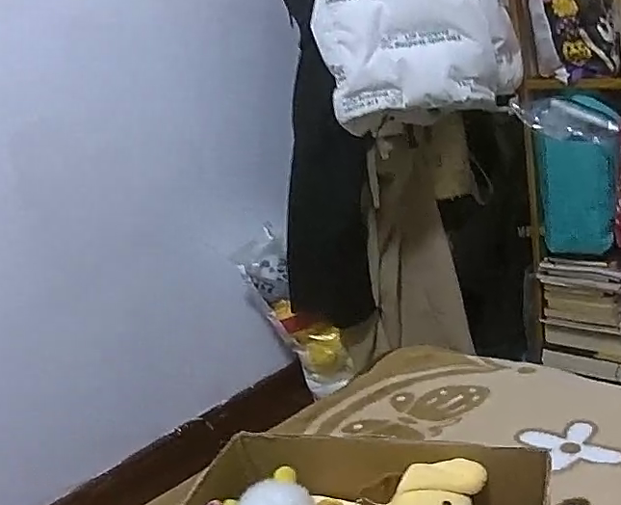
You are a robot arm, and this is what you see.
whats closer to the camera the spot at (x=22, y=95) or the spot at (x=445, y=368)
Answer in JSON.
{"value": "spot at (x=445, y=368)"}
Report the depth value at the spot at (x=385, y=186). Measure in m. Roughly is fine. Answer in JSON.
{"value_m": 1.3}
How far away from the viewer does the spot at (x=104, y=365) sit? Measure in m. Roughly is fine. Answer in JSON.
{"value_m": 1.3}
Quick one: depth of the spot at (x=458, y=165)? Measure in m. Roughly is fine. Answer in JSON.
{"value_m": 1.3}
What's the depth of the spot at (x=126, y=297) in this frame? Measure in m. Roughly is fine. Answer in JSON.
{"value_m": 1.3}
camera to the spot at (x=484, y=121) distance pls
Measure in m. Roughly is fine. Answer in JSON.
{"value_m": 1.3}
